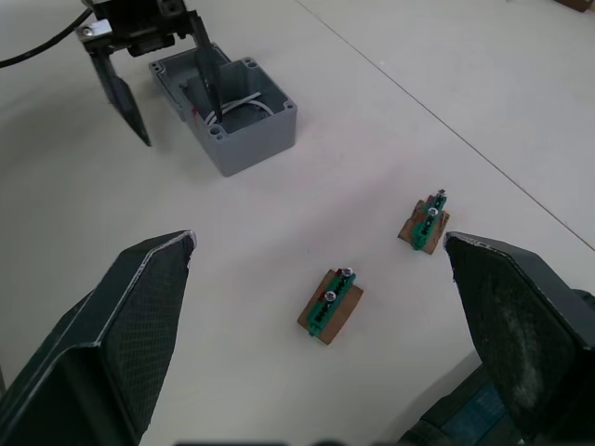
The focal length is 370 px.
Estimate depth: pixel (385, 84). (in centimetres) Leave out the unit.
36

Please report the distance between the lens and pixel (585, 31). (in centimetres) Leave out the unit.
43

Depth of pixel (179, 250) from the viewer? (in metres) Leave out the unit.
0.09

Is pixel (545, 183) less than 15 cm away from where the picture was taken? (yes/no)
no

